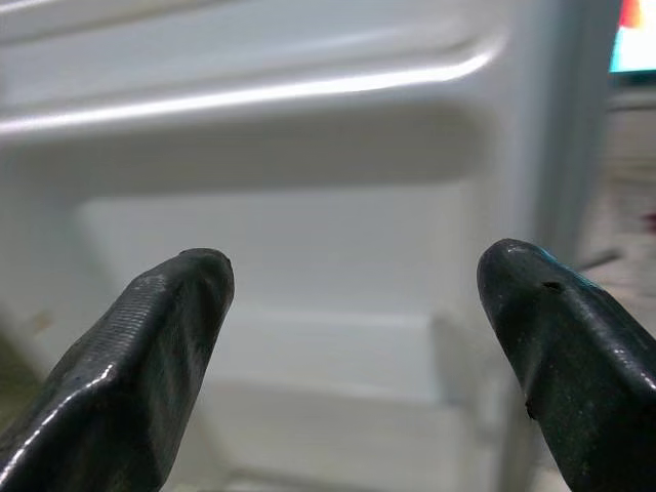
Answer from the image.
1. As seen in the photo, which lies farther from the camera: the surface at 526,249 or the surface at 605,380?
Farther: the surface at 526,249
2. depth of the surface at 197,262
Its depth is about 8.6 cm.
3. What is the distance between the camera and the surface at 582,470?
The depth is 6.7 cm.
